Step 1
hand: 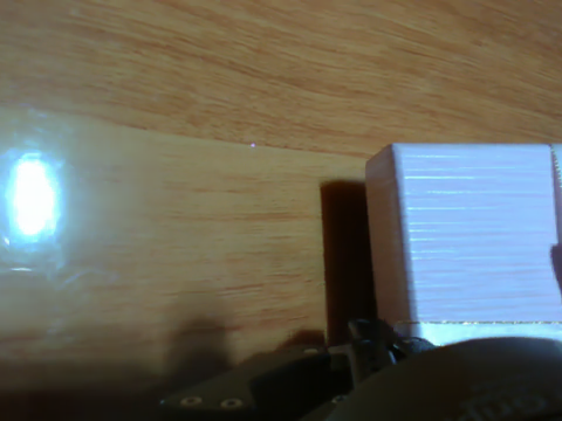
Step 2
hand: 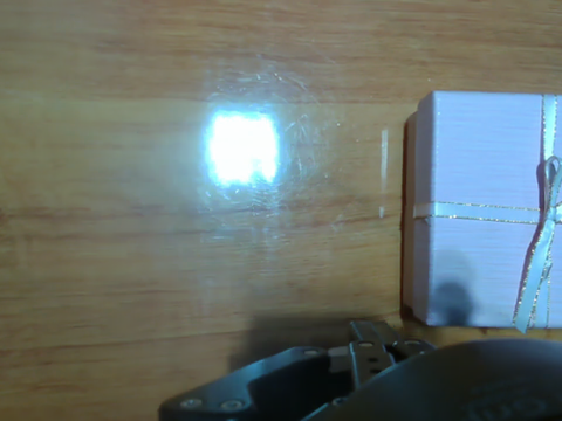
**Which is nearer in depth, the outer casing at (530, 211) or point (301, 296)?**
the outer casing at (530, 211)

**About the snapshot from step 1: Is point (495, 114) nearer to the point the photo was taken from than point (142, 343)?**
no

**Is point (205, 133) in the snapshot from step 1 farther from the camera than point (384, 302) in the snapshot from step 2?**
no

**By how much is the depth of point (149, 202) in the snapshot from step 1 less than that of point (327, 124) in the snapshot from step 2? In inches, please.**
8.2in

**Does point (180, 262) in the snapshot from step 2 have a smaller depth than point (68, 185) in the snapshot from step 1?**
no

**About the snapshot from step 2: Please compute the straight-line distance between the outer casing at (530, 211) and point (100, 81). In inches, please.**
approx. 12.6in

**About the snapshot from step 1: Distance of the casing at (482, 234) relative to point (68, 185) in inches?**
approx. 5.7in

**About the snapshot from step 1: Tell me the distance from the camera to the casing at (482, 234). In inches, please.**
approx. 6.8in

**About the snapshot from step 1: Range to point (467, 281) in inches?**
approx. 6.7in

